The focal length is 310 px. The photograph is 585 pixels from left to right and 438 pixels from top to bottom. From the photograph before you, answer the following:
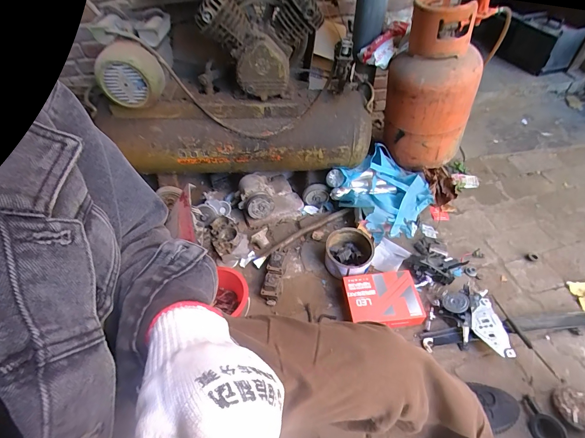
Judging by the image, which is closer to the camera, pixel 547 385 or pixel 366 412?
pixel 366 412

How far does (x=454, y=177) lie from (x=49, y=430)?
1.400m

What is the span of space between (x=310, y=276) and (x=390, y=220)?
34.1 centimetres

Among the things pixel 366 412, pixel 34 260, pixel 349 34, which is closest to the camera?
pixel 34 260

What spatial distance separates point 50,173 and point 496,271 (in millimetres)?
1176

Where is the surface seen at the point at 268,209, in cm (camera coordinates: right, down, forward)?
(-8.6, -3.5, 112.3)

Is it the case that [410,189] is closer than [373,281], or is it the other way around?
[373,281]

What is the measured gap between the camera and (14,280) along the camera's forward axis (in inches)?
6.50

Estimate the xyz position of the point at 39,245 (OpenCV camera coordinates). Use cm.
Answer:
(-14.2, 1.4, 17.6)

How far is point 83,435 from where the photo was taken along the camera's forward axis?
0.185 metres

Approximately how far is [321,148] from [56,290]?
930mm

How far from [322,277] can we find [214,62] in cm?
77.9

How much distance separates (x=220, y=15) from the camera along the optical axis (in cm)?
75.3

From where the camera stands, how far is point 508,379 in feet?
2.657

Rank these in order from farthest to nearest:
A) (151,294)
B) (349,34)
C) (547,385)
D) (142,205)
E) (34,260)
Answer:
(349,34)
(547,385)
(142,205)
(151,294)
(34,260)

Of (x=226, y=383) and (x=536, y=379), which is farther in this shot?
(x=536, y=379)

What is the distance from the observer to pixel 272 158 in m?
1.042

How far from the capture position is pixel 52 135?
0.209 meters

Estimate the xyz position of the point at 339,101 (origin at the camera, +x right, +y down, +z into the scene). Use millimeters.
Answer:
(150, -373, 974)

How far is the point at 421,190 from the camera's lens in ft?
3.817

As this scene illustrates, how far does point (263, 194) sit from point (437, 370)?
764 millimetres

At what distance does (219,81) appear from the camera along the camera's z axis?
39.00 inches

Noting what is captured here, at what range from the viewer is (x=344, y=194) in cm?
113.9
